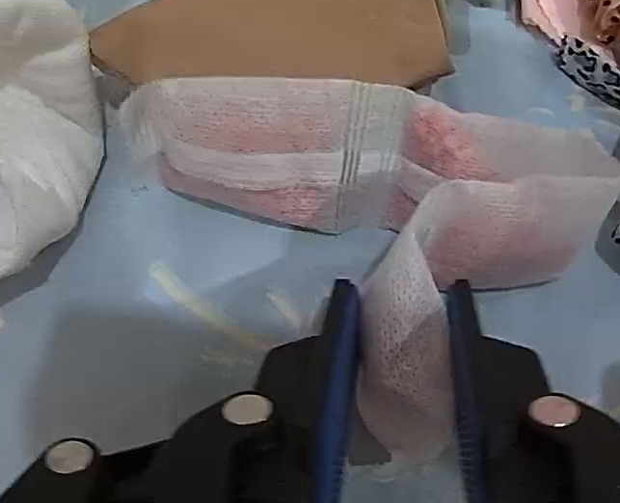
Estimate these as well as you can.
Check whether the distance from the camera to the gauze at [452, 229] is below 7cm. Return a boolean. False
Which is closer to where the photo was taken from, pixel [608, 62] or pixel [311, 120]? pixel [311, 120]
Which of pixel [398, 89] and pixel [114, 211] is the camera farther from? pixel [114, 211]
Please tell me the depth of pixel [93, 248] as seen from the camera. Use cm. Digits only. 13.9
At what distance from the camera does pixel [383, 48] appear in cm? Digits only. 13.2
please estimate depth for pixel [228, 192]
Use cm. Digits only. 13.7
